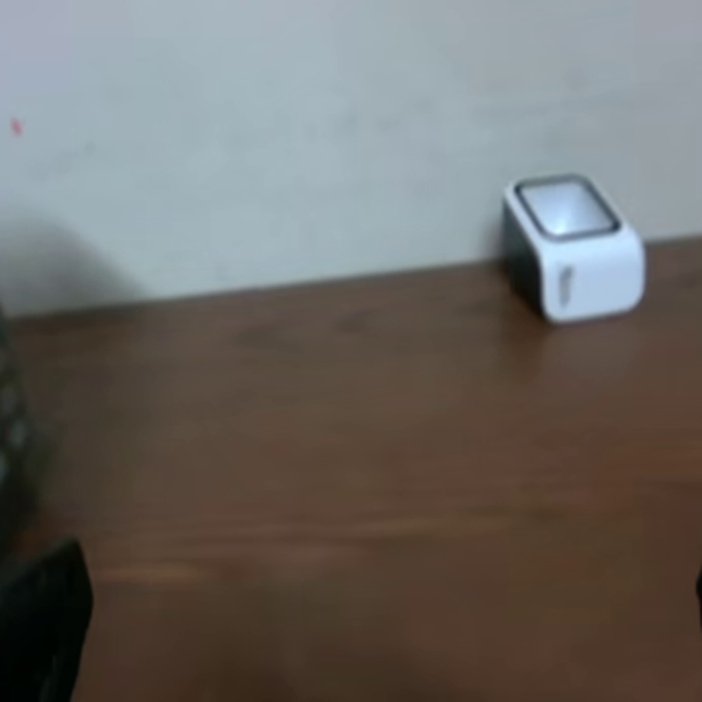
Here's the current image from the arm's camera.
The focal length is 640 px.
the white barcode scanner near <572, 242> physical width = 11.5 centimeters.
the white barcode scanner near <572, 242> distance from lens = 49.6 centimeters.
